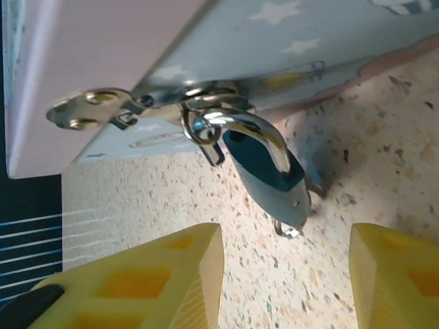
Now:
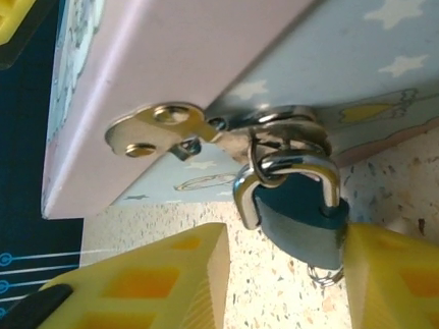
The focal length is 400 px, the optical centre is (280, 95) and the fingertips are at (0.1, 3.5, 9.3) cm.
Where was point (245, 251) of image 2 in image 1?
[208, 193]
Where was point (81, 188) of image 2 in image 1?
[39, 154]
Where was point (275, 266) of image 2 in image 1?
[233, 203]
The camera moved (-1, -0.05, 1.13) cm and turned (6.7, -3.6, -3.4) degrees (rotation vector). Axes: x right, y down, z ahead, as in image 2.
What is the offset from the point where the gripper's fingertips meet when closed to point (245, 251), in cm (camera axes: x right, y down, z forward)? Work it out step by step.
Match in image 1: (208, 193)
Lens distortion: small
Corrected for the turn = (208, 193) rotated by (-6.7, 3.6, 3.4) degrees = (224, 239)
Shift in x = 224 - 245 = -21 px
Pixels from centre = 224 - 280 = -56 px
Depth = (focal length * move right - pixels from centre * move ahead) / shift = (400 * (-1) - (-56) * 1.13) / (-21) = (-400 - (-63.28)) / (-21) = -336.72 / (-21) = 16.0 cm
Right of the camera = (x - centre x) * depth / focal length = (245 - 280) * 16.0 / 400 = -1.4 cm
Down from the camera = (y - centre y) * depth / focal length = (251 - 95) * 16.0 / 400 = 6.2 cm
Offset = (right, down, depth) - fingertips = (-1.4, 6.2, 16.0) - (0.1, 3.5, 9.3) = (-1.5, 2.7, 6.7) cm
Would closing now pinch that exact spot? no
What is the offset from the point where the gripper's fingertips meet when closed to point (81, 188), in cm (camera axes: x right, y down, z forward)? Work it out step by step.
Match in image 1: (39, 154)
Lens distortion: too large to triangulate
Depth by eye ≈ 9.4 cm
Right of the camera = (x - centre x) * depth / focal length = (81 - 280) * 9.4 / 400 = -4.7 cm
Down from the camera = (y - centre y) * depth / focal length = (188 - 95) * 9.4 / 400 = 2.2 cm
Offset = (right, down, depth) - fingertips = (-4.7, 2.2, 9.4) - (0.1, 3.5, 9.3) = (-4.8, -1.3, 0.1) cm
Would closing now pinch that exact spot? maybe
